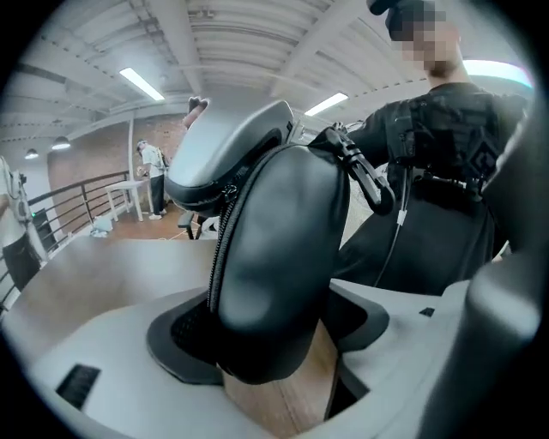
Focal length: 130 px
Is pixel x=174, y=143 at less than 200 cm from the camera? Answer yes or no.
No
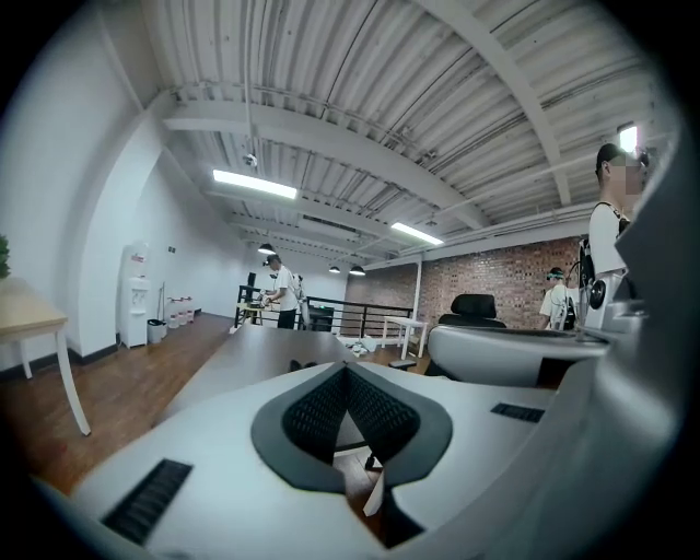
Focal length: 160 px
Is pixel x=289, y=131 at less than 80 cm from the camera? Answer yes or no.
No
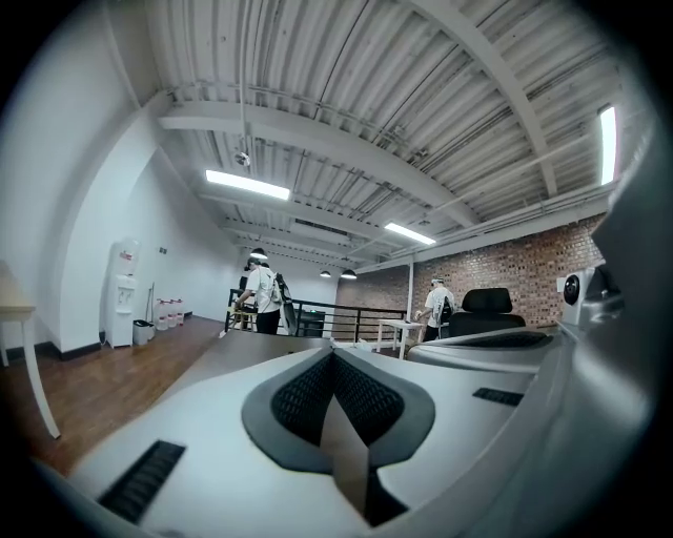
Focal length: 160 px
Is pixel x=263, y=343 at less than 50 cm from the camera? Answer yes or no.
No
